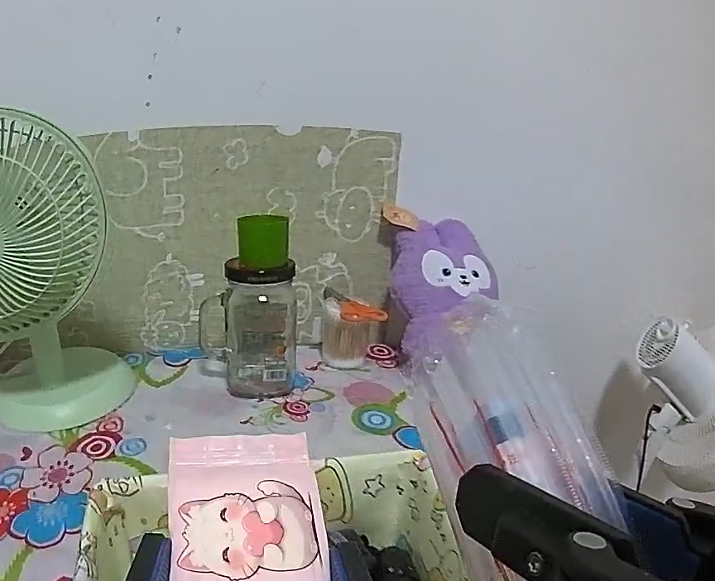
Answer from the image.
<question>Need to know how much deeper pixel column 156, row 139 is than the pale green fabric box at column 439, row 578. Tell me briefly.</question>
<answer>About 310 mm.</answer>
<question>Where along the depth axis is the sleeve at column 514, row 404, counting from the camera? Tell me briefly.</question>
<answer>That's 128 mm.</answer>
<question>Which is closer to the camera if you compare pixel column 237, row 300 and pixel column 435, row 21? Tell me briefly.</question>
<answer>Closer: pixel column 237, row 300</answer>
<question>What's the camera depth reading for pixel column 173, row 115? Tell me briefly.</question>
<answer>547 mm from the camera.</answer>
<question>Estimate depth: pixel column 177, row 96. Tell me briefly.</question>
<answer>Pixel column 177, row 96 sits about 541 mm away.</answer>
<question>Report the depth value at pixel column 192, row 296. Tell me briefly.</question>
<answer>Approximately 615 mm.</answer>
